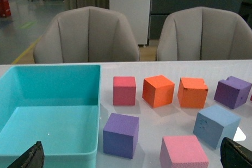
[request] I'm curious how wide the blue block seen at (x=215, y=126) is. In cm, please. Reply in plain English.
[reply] From the image, the width of the blue block seen at (x=215, y=126) is estimated at 8.0 cm.
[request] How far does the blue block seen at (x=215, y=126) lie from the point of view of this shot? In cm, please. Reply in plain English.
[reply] The blue block seen at (x=215, y=126) lies at roughly 41.9 cm from the camera.
